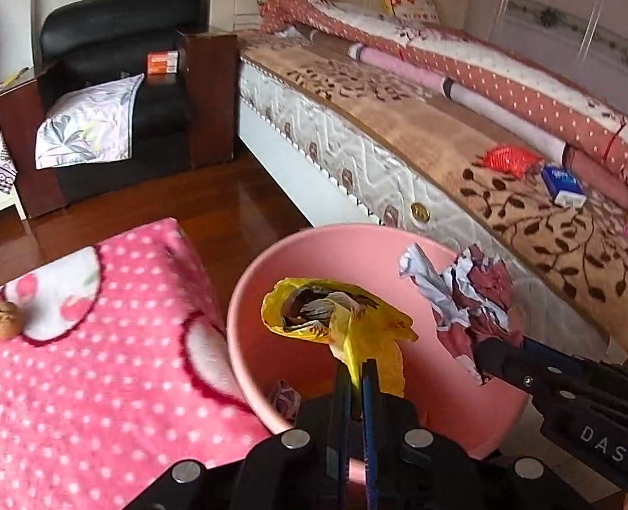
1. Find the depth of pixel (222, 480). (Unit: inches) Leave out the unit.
2.7
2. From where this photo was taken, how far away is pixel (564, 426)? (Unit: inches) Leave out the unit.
3.7
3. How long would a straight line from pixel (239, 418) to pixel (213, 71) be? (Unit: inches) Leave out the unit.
48.6
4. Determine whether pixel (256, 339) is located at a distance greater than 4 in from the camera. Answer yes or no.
Yes
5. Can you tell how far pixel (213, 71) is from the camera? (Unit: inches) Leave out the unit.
44.0
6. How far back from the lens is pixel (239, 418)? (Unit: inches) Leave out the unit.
7.9
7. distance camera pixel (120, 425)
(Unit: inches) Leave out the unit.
7.7
